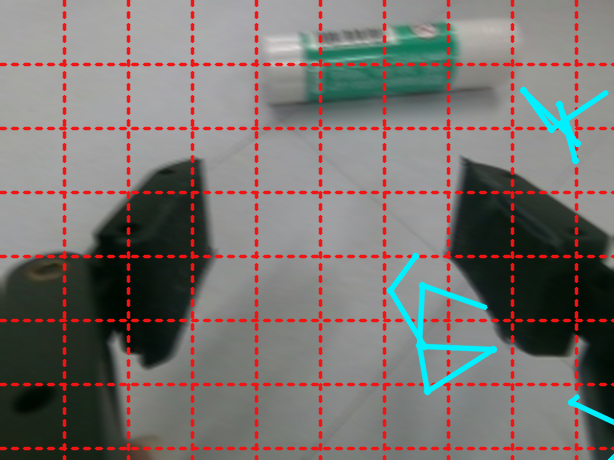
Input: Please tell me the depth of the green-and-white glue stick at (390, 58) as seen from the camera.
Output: approximately 152 mm
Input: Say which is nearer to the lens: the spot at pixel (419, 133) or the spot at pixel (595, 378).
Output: the spot at pixel (595, 378)
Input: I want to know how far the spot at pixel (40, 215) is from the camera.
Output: approximately 141 mm
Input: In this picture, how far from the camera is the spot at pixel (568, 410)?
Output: approximately 117 mm
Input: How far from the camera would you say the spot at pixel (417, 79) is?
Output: approximately 158 mm
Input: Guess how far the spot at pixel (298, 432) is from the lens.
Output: approximately 113 mm
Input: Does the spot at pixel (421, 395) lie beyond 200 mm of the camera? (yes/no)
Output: no
